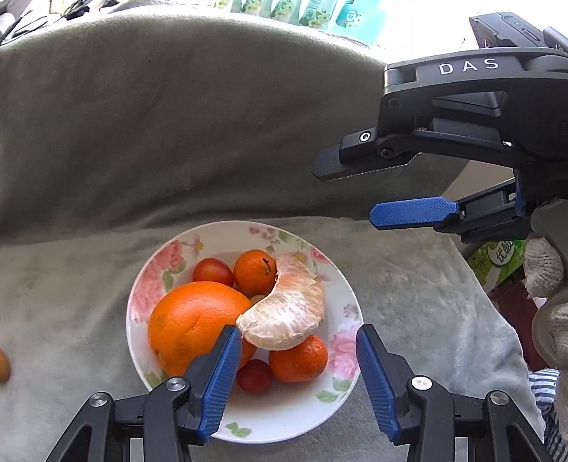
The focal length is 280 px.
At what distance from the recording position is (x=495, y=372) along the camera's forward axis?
8.92 inches

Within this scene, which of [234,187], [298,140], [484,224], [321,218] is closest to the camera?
[484,224]

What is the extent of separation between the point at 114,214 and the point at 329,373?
258 mm

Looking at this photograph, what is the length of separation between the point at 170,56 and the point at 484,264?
0.79 meters

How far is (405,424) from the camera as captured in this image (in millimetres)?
56

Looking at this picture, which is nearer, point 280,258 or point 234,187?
point 280,258

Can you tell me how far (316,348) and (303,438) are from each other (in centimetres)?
7.4

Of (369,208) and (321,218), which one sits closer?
(321,218)

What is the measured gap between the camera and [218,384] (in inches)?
3.18

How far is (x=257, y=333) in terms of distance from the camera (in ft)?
0.46

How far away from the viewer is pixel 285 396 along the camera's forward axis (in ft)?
0.54

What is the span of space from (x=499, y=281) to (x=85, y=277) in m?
0.83

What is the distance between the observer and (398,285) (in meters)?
0.29

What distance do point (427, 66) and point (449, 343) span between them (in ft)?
0.94

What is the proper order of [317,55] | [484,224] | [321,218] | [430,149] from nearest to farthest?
[430,149], [484,224], [317,55], [321,218]

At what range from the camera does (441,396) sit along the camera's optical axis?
0.06 metres

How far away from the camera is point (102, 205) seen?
0.797ft

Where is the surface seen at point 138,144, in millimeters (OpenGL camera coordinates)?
(-129, 80, -213)

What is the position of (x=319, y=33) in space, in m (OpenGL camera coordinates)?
(0.031, 0.194, -0.216)

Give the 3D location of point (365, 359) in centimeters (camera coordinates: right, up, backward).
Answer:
(3.1, -4.9, -9.4)

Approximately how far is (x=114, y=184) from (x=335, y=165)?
0.22 meters

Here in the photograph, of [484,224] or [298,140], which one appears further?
[298,140]

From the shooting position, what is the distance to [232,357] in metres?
0.10
